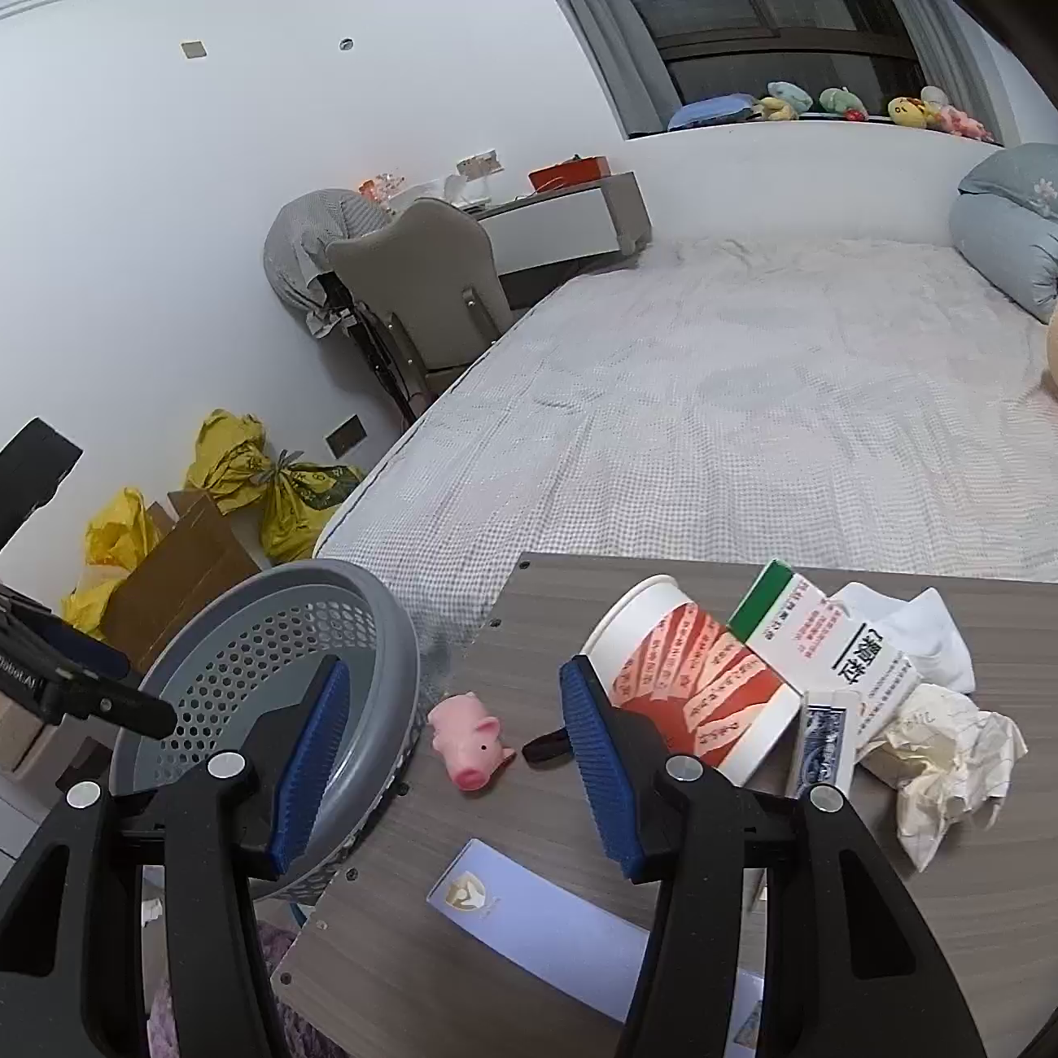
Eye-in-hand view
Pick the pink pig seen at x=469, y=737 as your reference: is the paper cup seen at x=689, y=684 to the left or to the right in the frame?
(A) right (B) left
(A)
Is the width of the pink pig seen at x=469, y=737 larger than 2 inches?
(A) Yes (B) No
(B)
